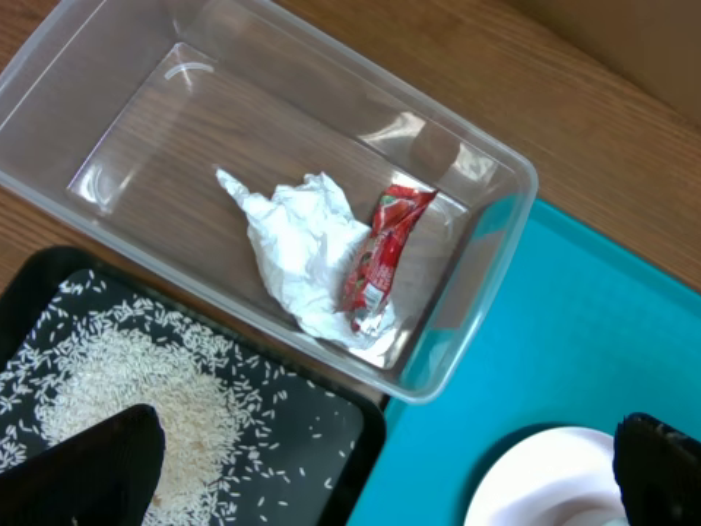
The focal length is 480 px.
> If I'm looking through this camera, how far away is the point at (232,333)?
37.1cm
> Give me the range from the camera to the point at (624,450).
8.9cm
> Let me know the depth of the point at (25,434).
34.7cm
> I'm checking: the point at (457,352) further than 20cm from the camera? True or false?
true
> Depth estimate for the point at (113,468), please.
8.2cm
